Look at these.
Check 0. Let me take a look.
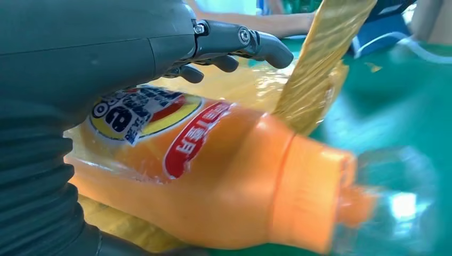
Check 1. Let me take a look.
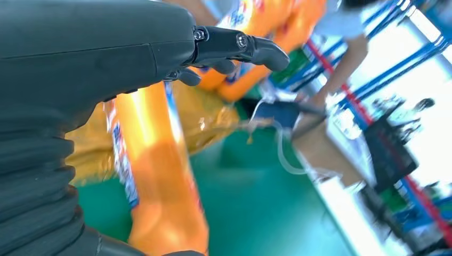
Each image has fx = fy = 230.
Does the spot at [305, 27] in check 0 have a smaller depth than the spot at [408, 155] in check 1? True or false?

true

